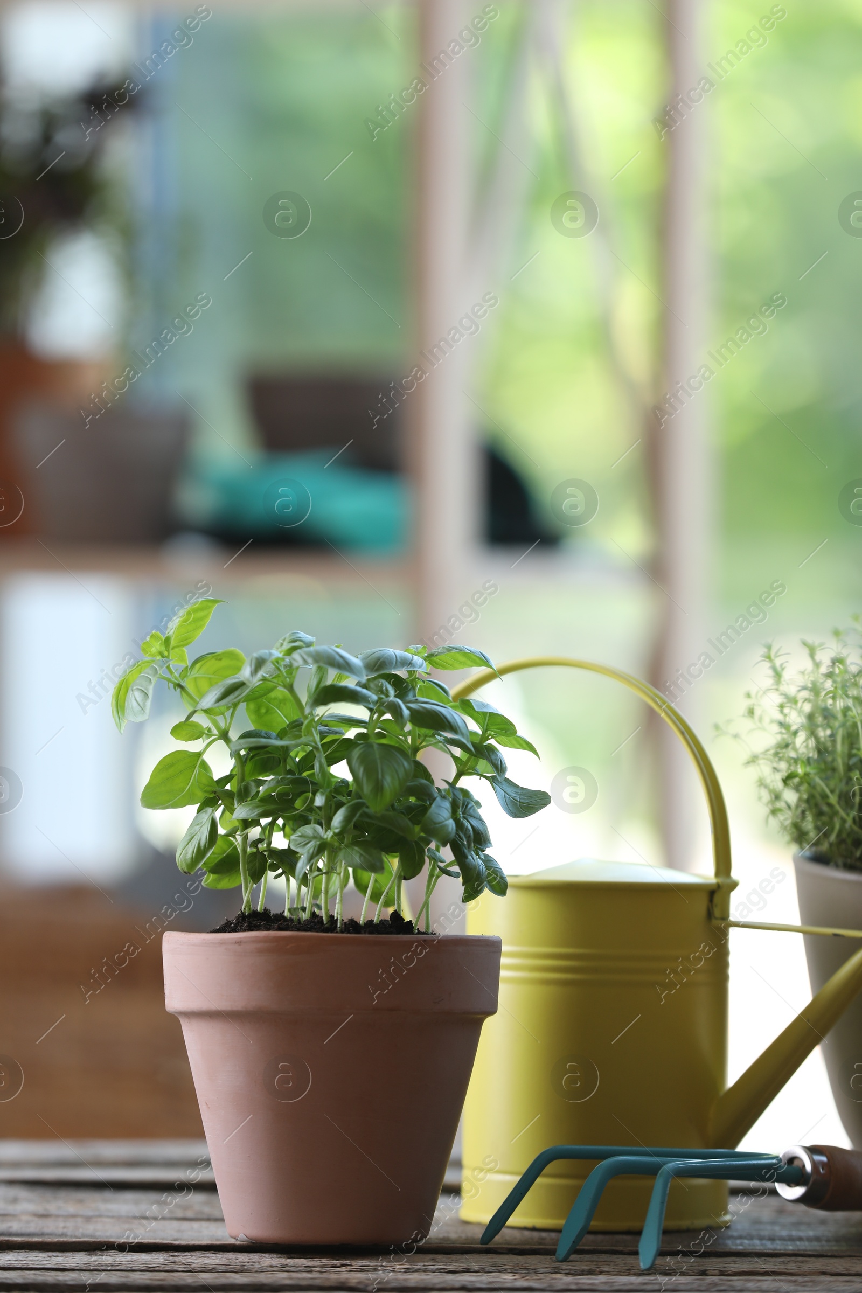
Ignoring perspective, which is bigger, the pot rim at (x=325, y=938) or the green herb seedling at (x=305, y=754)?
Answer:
The green herb seedling.
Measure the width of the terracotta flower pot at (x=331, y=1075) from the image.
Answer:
12.7 centimeters.
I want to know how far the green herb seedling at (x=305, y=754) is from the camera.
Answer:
87.8 centimeters.
